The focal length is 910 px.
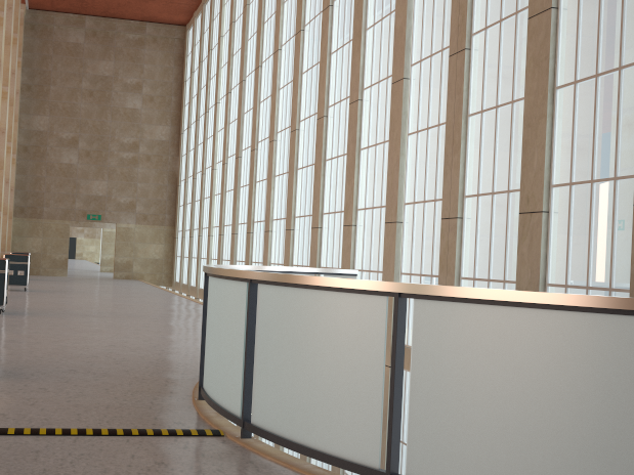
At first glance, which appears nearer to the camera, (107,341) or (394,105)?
(107,341)

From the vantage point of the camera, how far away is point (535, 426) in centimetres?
664

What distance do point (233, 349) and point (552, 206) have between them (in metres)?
7.79

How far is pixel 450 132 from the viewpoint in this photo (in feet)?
63.8

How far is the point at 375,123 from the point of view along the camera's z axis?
80.0ft

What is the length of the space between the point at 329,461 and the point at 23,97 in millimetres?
54725

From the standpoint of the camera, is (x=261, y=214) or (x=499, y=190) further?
(x=261, y=214)

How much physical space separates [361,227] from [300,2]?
426 inches

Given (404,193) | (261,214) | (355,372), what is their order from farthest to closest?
(261,214)
(404,193)
(355,372)

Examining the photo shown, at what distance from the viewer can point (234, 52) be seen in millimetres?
44427

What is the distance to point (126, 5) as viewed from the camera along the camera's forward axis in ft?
185

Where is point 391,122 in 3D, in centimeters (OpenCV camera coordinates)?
(186, -288, 2279)

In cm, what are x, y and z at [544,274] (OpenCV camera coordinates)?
(386, 64, 1569)

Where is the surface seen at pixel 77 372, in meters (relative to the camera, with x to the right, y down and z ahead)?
(-3.71, 2.08, 13.82)

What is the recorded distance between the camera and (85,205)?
59079 mm

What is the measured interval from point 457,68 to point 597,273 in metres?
6.60

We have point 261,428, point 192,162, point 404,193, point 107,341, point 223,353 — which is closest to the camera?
point 261,428

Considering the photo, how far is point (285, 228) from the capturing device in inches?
1297

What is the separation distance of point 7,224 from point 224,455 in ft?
150

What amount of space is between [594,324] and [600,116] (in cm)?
878

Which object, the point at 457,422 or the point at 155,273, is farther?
the point at 155,273

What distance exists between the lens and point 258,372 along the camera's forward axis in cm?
919

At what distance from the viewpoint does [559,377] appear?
6560mm
